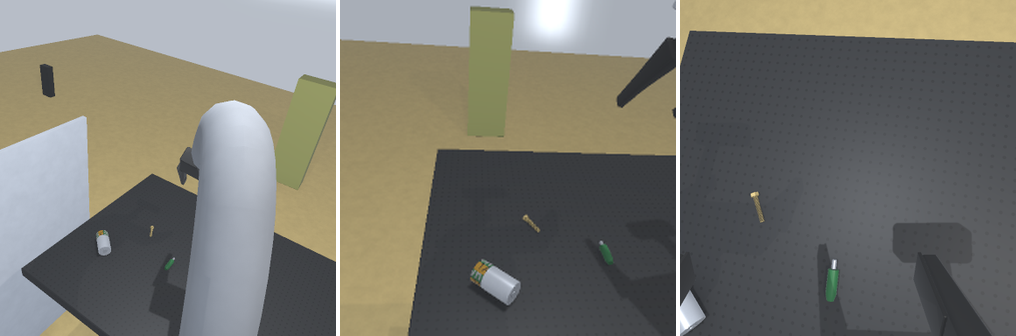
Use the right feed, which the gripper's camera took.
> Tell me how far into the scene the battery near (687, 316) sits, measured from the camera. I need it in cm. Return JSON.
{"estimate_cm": 31.6}
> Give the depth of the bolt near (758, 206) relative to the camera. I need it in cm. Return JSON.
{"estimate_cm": 34.9}
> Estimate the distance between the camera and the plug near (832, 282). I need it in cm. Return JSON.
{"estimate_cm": 31.6}
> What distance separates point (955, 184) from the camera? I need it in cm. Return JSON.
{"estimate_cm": 32.7}
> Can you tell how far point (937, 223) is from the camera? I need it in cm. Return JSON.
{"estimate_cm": 32.2}
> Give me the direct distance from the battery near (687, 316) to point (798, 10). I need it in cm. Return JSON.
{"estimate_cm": 157.8}
